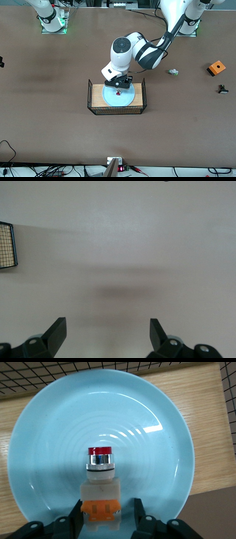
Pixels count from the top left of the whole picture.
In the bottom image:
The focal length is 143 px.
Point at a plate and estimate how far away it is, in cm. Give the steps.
Pixel: (48, 435)
Edges: (8, 454), (194, 454)
Span in the image = 194 - 8 = 186 px
Physical span ≈ 19.4 cm
Distance from the camera = focal length × physical span / span in the image = 143 × 19.4 / 186 = 14.9 cm
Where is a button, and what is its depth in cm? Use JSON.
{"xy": [99, 469], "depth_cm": 13.3}
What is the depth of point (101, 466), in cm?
13.3
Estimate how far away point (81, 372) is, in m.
0.138
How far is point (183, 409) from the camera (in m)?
0.178
